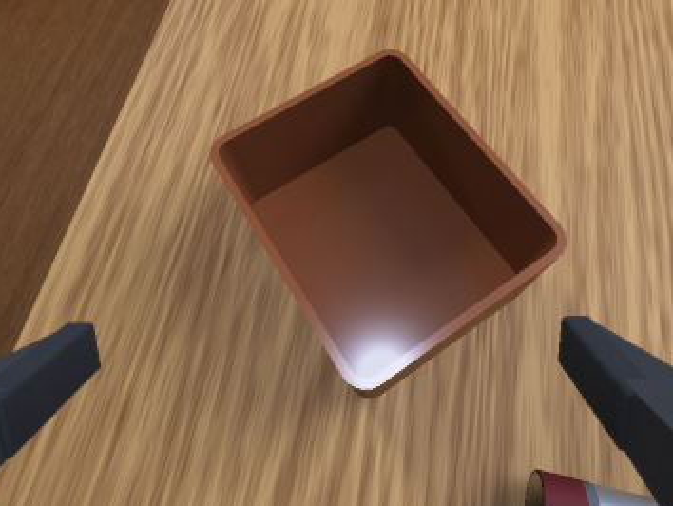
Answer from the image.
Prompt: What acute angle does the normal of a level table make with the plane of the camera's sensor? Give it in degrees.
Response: ~70°

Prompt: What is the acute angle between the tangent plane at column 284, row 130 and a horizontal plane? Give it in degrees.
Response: ~90°

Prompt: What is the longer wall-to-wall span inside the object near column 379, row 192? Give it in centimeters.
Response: ~14.1 centimetres

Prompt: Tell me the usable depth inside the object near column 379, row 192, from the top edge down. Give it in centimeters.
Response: ~7.2 centimetres

